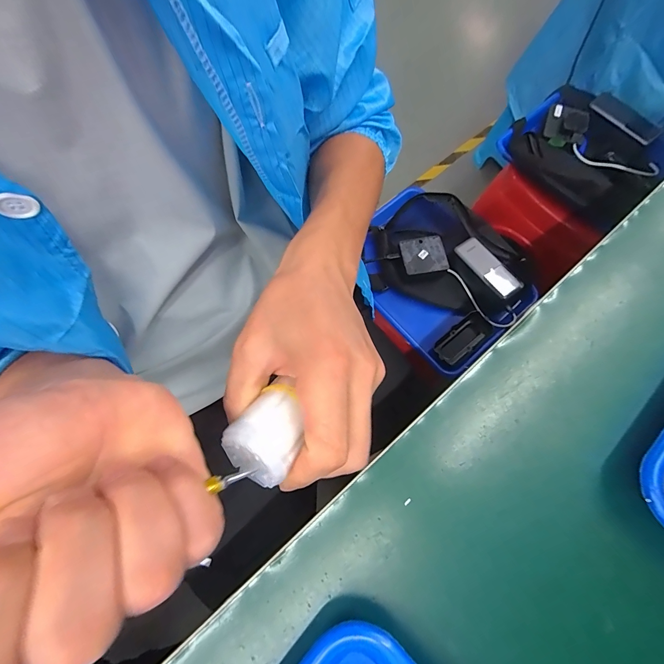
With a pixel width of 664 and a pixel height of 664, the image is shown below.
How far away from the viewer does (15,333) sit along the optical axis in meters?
0.205

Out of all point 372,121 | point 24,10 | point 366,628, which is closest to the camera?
point 24,10

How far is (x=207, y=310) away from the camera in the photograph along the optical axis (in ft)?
1.181

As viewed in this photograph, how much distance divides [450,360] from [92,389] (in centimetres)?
53.4

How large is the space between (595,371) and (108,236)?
386 millimetres

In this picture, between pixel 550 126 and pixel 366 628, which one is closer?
pixel 366 628

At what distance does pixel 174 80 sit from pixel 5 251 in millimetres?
140

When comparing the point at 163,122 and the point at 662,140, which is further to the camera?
the point at 662,140

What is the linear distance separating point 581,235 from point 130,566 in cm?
75.1

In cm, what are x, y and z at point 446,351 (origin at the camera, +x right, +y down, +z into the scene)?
(19.5, 3.4, 59.5)

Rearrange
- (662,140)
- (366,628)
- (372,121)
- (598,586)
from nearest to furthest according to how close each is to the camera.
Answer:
(366,628)
(598,586)
(372,121)
(662,140)

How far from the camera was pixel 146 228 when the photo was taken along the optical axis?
0.269 m

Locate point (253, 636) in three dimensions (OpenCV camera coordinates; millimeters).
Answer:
(-48, 186, 213)

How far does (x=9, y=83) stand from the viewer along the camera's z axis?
161 millimetres

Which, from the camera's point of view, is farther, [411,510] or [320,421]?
[411,510]

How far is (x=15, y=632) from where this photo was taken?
9.2 centimetres

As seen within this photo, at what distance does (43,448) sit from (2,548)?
3.3cm

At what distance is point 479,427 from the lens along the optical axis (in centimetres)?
25.2

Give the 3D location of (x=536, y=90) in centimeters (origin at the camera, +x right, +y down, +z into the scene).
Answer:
(53.8, -63.4, 91.4)

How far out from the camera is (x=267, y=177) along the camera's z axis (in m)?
0.244

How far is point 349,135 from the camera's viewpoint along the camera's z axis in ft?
1.035

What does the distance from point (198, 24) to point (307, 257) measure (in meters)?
0.122

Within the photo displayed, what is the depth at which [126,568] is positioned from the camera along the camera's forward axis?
0.106m
